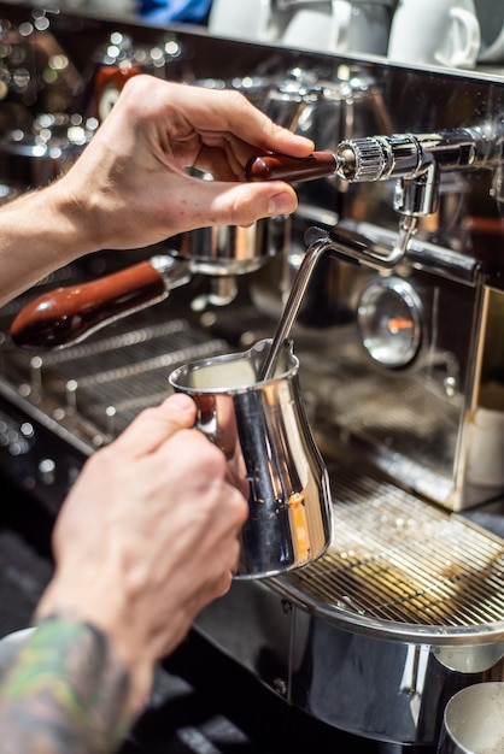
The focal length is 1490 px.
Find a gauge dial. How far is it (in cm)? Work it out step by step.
Position in the image: (391, 322)
Edges: (386, 278), (394, 367)
Size in the image = √((394 - 386)² + (367 - 278)²) = 89 px
True size ≈ 6.1 cm
Distance = focal length · true size / size in the image = 1490 · 6.1 / 89 = 102.1 cm
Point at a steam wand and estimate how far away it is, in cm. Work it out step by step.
Position in the image: (306, 269)
Edges: (259, 380), (405, 229)
Size in the image = √((405 - 259)² + (380 - 229)²) = 210 px
True size ≈ 11.5 cm
Distance = focal length · true size / size in the image = 1490 · 11.5 / 210 = 81.6 cm
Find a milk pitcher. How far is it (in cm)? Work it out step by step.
Position in the image: (265, 455)
Edges: (232, 354), (299, 566)
Size in the image = √((299 - 232)² + (566 - 354)²) = 222 px
True size ≈ 11.4 cm
Distance = focal length · true size / size in the image = 1490 · 11.4 / 222 = 76.5 cm
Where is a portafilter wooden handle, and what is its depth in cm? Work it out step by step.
Position in the image: (86, 307)
Edges: (11, 336), (163, 277)
Size in the image = √((163 - 11)² + (336 - 277)²) = 163 px
True size ≈ 10.1 cm
Distance = focal length · true size / size in the image = 1490 · 10.1 / 163 = 92.3 cm
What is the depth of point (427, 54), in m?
0.967
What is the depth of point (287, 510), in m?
0.766
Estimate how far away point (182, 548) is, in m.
0.669
